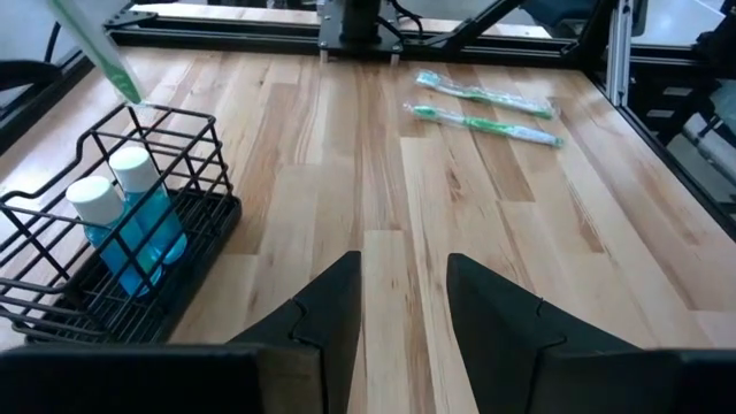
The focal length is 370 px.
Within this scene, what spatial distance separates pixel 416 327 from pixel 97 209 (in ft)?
0.712

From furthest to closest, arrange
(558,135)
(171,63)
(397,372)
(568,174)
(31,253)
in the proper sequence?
(171,63) → (558,135) → (568,174) → (31,253) → (397,372)

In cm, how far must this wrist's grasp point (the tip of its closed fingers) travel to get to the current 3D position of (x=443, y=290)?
20.0

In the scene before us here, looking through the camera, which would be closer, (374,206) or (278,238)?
(278,238)

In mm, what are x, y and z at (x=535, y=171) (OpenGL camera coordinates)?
(183, 43, -411)

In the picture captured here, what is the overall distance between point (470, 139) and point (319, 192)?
200 millimetres

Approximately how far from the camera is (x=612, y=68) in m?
0.529

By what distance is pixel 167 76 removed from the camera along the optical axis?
1.640 feet

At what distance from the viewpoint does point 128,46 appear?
549 mm

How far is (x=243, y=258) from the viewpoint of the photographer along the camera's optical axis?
0.306 m

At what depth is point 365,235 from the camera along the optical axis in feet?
1.089

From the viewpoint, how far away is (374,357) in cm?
25.7

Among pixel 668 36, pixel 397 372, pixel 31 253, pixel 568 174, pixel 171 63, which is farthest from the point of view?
pixel 668 36

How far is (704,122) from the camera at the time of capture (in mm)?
2123

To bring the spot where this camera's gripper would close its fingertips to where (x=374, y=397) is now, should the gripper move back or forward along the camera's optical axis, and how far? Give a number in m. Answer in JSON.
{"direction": "forward", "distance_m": 0.129}

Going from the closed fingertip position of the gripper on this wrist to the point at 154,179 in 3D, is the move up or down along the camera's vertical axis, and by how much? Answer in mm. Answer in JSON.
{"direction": "up", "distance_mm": 38}

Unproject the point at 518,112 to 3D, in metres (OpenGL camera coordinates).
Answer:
(0.198, 0.132, -0.496)

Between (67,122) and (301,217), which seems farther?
(67,122)

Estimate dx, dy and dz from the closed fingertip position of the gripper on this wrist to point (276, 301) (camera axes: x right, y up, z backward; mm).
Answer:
(-81, -50, -171)

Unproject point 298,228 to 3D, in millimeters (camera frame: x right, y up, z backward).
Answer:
(-64, -16, -332)

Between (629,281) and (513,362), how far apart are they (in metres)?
0.320

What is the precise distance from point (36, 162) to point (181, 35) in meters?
0.287

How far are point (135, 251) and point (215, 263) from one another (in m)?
0.093

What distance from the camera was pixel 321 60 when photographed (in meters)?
0.559

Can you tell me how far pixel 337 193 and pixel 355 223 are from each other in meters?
0.042

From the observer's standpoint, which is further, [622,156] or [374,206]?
[622,156]

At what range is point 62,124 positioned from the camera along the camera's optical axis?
0.408 metres
